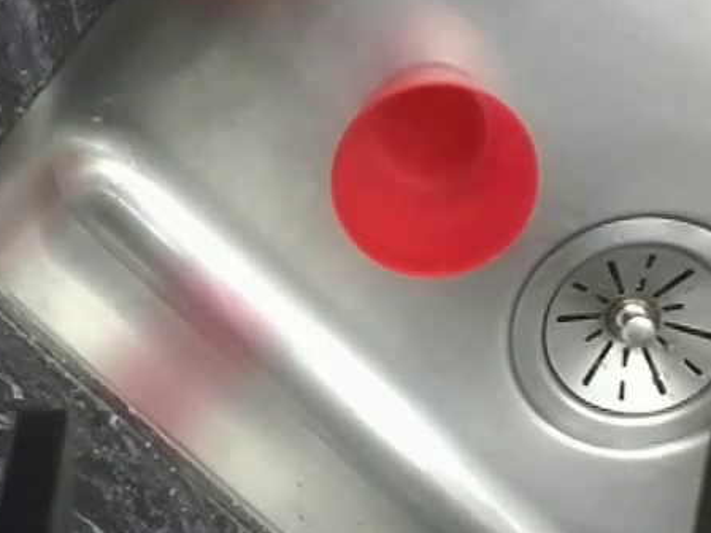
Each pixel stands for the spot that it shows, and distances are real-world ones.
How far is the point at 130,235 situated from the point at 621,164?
218 mm

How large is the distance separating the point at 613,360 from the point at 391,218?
15.2cm

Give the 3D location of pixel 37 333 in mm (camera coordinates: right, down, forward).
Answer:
(-119, 25, 423)

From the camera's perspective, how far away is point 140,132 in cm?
51.8

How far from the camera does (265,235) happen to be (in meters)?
0.538

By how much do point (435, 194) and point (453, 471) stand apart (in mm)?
136

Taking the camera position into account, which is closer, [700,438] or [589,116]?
[589,116]

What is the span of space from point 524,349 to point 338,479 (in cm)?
10.8

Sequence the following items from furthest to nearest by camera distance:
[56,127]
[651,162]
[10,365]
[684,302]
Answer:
1. [684,302]
2. [651,162]
3. [56,127]
4. [10,365]

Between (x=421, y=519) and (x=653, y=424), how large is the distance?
0.119 meters

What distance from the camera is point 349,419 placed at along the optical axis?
0.551 m

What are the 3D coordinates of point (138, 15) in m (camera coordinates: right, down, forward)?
(-0.095, -0.110, 0.504)

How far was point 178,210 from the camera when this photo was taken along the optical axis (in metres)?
0.527

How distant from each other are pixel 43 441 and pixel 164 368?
348 millimetres

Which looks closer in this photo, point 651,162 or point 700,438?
point 651,162

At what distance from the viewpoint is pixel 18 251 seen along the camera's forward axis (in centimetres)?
45.1

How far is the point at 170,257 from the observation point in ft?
1.722

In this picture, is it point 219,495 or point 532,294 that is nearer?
point 219,495

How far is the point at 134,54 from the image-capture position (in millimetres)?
509

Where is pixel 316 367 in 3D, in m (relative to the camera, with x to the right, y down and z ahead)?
(-0.019, 0.047, 0.547)

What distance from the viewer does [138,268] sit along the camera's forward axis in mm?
521

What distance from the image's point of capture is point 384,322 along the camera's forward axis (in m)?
0.554

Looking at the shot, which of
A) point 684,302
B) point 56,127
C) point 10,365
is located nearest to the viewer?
point 10,365
